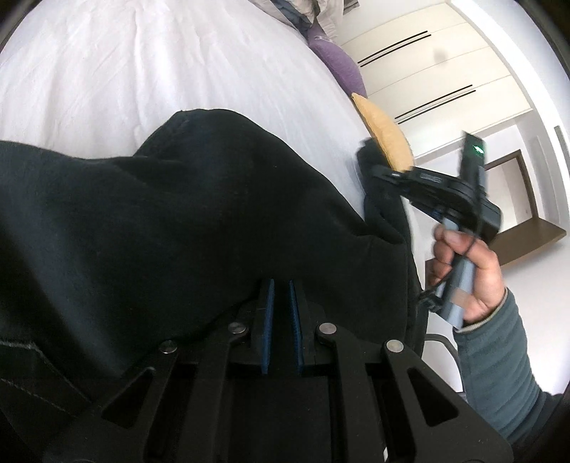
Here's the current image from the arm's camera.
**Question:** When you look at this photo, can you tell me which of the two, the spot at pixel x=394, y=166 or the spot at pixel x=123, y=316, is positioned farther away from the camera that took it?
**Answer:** The spot at pixel x=394, y=166.

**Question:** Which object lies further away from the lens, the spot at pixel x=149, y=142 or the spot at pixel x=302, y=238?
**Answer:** The spot at pixel x=302, y=238.

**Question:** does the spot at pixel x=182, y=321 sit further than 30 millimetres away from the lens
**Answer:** Yes.

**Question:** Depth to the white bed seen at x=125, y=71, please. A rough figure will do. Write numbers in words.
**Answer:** Eighty millimetres.

